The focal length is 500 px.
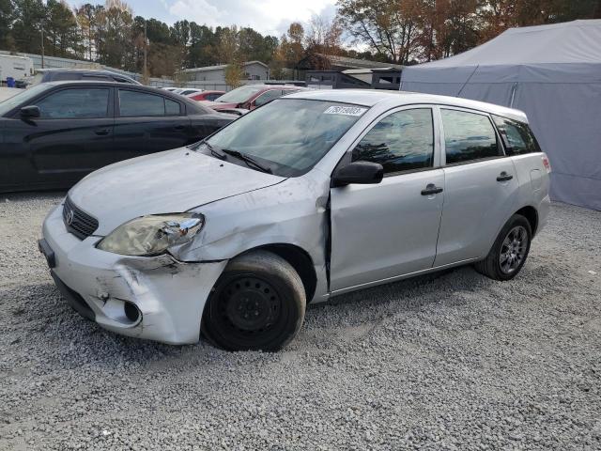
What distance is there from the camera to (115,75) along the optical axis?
12.0 meters

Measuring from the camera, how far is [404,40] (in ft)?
166

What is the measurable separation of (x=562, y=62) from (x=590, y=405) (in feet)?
26.7

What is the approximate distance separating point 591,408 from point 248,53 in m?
76.2

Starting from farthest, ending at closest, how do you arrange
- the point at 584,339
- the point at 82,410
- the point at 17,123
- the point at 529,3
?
the point at 529,3 > the point at 17,123 > the point at 584,339 > the point at 82,410

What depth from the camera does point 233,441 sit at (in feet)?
7.82

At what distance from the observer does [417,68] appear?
12.1 meters

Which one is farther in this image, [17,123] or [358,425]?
[17,123]

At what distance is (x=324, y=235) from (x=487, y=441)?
1.47 meters

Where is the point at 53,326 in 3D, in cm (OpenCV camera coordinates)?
(-159, 65, 325)

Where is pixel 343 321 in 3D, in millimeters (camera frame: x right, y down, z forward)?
(317, 714, 3727)

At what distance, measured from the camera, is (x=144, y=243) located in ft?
8.97

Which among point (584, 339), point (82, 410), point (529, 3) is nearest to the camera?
point (82, 410)

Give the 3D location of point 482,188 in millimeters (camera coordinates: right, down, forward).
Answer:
(1501, -306, 4152)

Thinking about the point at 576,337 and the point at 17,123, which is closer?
the point at 576,337

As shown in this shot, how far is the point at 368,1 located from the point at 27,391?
57230 millimetres

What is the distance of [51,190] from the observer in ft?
21.5

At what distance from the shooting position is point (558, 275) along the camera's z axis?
520 cm

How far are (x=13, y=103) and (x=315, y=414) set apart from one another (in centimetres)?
567

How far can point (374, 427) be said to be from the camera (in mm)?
2568

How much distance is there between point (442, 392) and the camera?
115 inches

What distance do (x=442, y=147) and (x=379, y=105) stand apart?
25.9 inches

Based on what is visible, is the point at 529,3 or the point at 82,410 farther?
the point at 529,3
